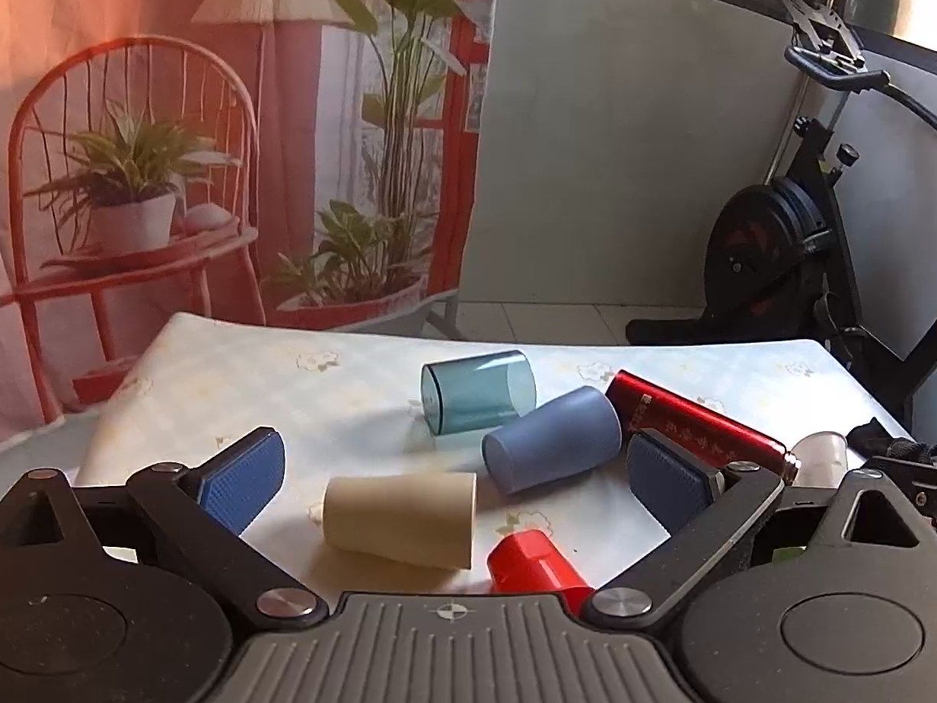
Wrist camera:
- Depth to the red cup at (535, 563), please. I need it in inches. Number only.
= 13.6
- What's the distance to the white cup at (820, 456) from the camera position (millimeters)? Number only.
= 450
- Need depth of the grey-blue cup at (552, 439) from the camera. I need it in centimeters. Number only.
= 45.4
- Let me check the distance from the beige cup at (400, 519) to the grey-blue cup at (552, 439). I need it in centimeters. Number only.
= 15.1
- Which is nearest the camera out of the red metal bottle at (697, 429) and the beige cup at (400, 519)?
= beige cup
